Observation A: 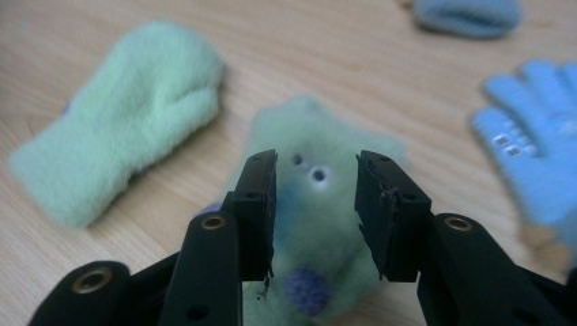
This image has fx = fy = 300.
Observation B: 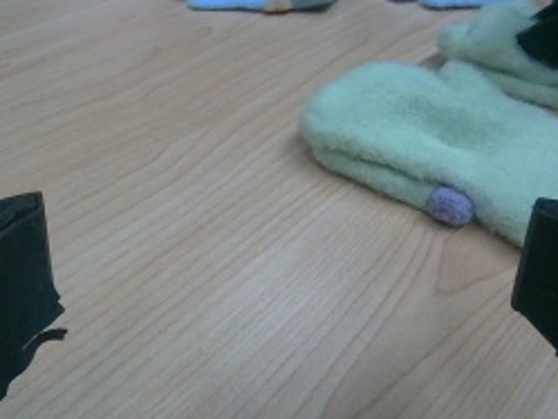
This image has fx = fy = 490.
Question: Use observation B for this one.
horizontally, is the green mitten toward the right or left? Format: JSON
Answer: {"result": "right"}

